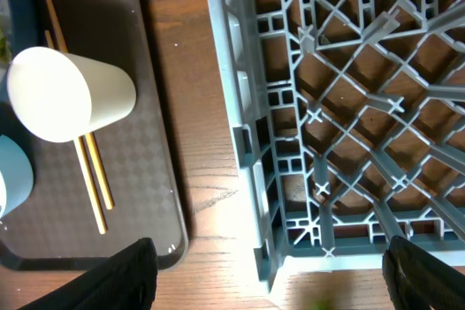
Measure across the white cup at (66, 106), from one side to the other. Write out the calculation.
True size ~ 7.3 cm
Opposite edges: (58, 141), (79, 57)
Size in pixels = sqrt((79 - 58)**2 + (141 - 57)**2) = 87 px
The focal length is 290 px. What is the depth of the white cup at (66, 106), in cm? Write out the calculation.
Distance from the camera = focal length * true size / size in pixels = 290 * 7.3 / 87 = 24.3 cm
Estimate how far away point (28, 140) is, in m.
0.345
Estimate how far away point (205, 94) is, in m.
0.300
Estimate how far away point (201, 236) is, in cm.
34.6
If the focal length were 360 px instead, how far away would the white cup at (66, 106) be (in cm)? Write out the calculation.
Distance from the camera = focal length * true size / size in pixels = 360 * 7.3 / 87 = 30.2 cm
